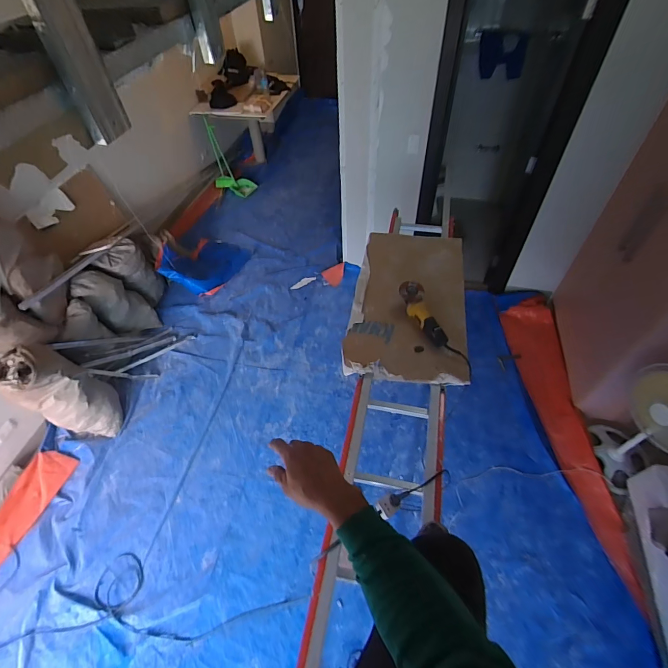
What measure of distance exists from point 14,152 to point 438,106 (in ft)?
8.182

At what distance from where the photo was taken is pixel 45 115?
15.40 inches

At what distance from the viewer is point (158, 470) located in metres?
2.463

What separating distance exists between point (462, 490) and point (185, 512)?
5.646ft

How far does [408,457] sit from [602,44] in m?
2.692

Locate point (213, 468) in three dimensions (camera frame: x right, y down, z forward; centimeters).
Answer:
(-78.6, 88.0, 241.0)

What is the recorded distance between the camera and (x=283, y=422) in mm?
2621

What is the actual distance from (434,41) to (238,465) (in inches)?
110.76

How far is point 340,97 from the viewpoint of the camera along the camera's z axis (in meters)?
2.408

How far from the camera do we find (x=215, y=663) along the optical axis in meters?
1.822

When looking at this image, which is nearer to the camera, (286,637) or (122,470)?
(286,637)

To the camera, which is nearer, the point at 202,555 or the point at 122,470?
the point at 202,555

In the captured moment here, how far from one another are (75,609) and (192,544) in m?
0.646

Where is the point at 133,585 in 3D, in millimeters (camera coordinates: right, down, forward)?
(-1111, 1397, 2052)

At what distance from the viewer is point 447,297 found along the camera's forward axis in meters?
1.615

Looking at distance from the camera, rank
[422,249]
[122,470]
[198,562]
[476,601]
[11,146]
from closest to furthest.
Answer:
[11,146]
[476,601]
[422,249]
[198,562]
[122,470]

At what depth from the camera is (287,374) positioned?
9.124 ft

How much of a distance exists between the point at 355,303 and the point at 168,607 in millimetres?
1915

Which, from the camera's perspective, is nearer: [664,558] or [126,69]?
[126,69]

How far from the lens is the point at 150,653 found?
6.109 feet

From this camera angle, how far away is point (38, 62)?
38.7cm

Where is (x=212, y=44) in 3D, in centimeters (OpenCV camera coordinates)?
(-20.4, -48.8, 62.3)

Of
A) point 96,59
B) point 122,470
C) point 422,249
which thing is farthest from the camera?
point 122,470
